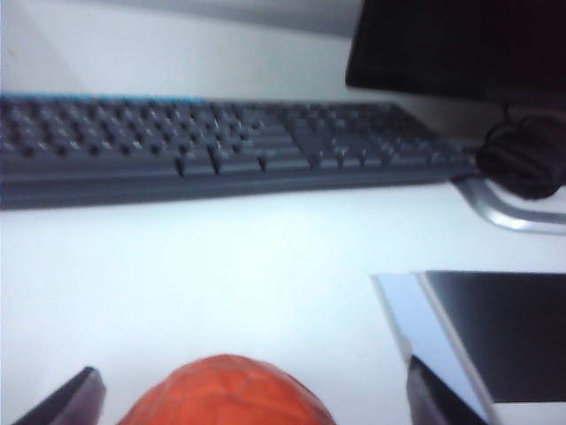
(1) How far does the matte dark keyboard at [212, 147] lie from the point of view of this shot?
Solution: Somewhere near 292 mm.
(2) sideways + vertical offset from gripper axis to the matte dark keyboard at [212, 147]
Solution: The gripper should go 50 mm left and 20 mm down.
